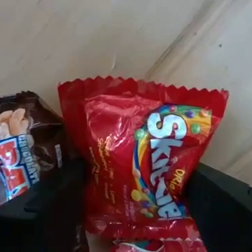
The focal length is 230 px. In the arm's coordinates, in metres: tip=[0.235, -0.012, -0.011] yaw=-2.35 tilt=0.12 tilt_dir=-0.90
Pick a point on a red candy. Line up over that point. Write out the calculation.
Red candy: pixel (149, 150)
Where the gripper would land: (134, 167)
Offset right in the picture ≈ 0.003 m
Offset up in the picture ≈ 0.016 m
Picture right, in the arm's axes = (cos(yaw), sin(yaw)) = (cos(-2.35), sin(-2.35)) = (-0.703, -0.711)
Picture up, in the arm's axes = (-sin(yaw), cos(yaw)) = (0.711, -0.703)
Move = offset right × picture right + offset up × picture up = 0.003 × (-0.703, -0.711) + 0.016 × (0.711, -0.703) = (0.009, -0.013) m
Goal = tip + move = (0.235, -0.012) + (0.009, -0.013) = (0.244, -0.025) m
Length of the move = √(0.009² + (-0.013)²) = 0.016 m
Lined up to begin with (within 0.02 m)? 0.016 < 0.02, so yes
